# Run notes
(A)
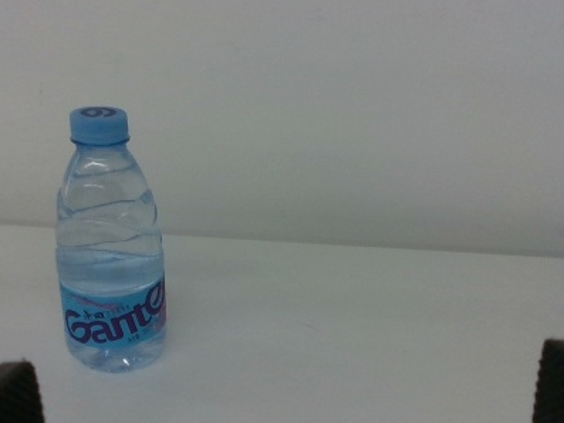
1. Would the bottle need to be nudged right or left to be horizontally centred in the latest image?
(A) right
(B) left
(A) right
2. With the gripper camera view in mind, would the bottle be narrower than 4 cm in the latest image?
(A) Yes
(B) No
(B) No
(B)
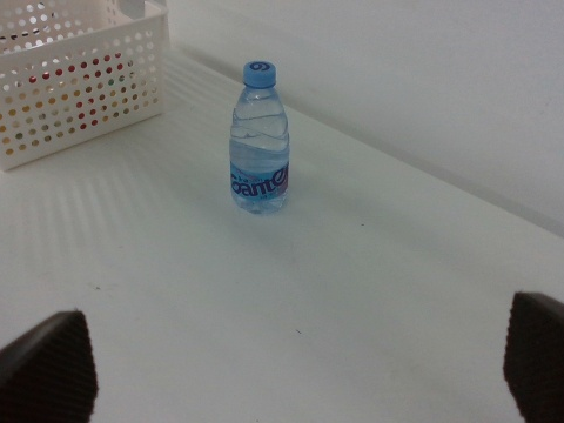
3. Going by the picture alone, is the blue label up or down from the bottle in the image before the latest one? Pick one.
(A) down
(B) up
(A) down
